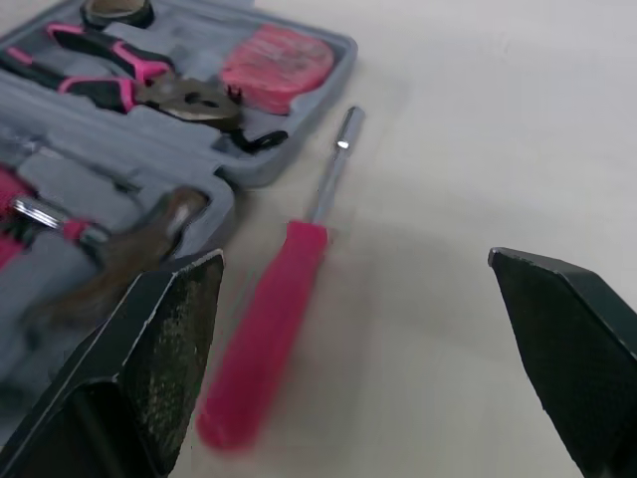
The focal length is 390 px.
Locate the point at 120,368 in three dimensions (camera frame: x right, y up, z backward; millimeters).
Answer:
(-28, -18, -55)

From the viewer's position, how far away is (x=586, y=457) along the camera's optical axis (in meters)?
0.066

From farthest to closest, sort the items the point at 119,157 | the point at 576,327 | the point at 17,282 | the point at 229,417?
the point at 119,157 > the point at 17,282 > the point at 229,417 > the point at 576,327

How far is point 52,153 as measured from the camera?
183 mm

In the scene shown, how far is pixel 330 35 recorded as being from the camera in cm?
23.2

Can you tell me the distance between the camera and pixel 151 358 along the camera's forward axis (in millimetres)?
61

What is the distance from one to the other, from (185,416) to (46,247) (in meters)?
0.121

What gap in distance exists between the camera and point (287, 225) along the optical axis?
0.577ft

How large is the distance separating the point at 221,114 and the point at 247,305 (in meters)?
0.101

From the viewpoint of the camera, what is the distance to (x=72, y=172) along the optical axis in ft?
0.579

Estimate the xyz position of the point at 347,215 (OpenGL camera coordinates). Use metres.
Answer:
(0.013, 0.011, -0.181)

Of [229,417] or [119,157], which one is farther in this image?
[119,157]

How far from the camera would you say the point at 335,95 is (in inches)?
8.59

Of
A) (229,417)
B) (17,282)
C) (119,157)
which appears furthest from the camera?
(119,157)

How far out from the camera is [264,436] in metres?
0.129

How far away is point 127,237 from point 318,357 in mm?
88

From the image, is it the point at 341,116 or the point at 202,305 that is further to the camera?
the point at 341,116

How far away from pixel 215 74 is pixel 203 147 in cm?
6.1

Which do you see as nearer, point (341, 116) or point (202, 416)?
point (202, 416)

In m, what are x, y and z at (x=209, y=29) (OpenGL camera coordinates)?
(-0.070, 0.134, -0.246)

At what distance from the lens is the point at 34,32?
0.773 feet

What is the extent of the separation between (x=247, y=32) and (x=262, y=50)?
0.030 m

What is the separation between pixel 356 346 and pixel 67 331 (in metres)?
0.106
